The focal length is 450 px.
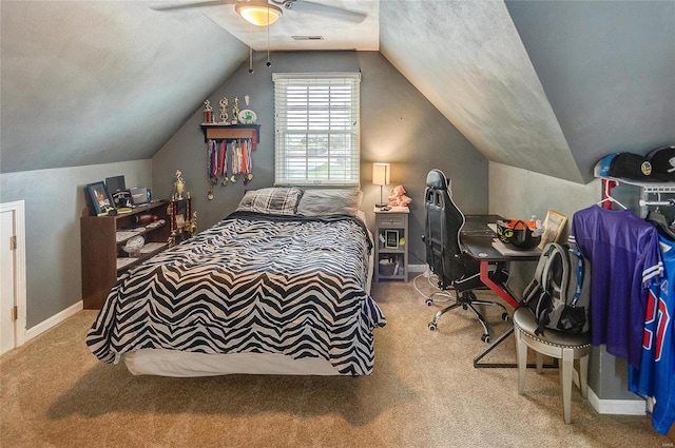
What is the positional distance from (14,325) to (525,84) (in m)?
3.67

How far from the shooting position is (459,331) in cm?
344

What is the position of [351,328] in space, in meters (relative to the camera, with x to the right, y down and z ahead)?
(0.08, 0.56, 2.41)

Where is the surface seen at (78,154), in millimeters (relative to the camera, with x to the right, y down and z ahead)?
(-2143, -576, 3732)

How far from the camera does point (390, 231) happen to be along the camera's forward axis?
4766 millimetres

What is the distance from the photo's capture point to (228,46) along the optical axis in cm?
431

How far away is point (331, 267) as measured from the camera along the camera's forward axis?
2709 mm

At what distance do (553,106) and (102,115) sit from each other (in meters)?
3.23

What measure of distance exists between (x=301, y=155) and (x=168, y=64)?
5.78 ft

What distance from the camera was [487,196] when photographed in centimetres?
496

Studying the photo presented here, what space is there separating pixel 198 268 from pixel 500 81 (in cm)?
208

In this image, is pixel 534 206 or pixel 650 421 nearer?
pixel 650 421

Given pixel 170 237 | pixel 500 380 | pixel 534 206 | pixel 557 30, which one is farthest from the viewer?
pixel 170 237

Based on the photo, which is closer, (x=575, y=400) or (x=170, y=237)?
(x=575, y=400)

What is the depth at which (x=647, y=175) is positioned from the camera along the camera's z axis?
7.01 ft

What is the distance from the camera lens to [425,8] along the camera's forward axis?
103 inches

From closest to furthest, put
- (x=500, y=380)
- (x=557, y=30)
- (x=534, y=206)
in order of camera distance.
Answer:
(x=557, y=30)
(x=500, y=380)
(x=534, y=206)

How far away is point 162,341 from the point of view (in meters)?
2.53

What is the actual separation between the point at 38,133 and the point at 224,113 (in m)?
2.20

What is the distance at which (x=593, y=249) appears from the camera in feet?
7.60

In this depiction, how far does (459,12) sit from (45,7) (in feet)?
6.94

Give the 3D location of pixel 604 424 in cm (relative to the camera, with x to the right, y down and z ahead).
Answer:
(134, 100, 226)
